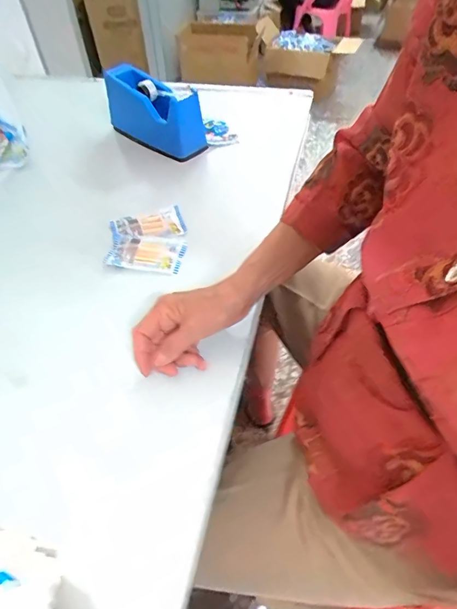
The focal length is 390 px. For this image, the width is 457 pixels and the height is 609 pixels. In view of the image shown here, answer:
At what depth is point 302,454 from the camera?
0.43 metres

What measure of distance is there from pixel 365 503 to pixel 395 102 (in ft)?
1.16

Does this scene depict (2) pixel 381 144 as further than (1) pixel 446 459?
Yes

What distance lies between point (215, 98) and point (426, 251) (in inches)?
31.12

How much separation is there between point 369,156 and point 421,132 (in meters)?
0.12

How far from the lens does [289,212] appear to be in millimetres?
405

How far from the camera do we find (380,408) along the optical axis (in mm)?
328

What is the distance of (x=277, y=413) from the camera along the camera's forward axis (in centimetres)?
106.1

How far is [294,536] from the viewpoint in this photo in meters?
0.39

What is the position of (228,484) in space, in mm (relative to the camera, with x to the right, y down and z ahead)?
(0, 210, 452)

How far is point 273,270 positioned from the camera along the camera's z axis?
0.40 m

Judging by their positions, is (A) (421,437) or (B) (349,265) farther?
(B) (349,265)

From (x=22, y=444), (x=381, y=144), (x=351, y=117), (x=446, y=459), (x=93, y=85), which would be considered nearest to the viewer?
(x=446, y=459)

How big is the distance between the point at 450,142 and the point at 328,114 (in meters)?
2.30

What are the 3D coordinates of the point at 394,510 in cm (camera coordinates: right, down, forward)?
(14.0, 17.3, 32.6)

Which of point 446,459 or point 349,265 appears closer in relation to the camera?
point 446,459

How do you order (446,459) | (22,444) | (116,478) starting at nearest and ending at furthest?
(446,459) → (22,444) → (116,478)

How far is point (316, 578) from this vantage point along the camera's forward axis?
0.39m

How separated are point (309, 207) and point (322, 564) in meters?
0.36

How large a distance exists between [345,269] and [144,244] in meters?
0.31

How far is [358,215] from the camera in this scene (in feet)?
1.33

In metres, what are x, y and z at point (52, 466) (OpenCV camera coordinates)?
(-0.273, 0.252, 0.602)

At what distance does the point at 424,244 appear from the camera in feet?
0.86
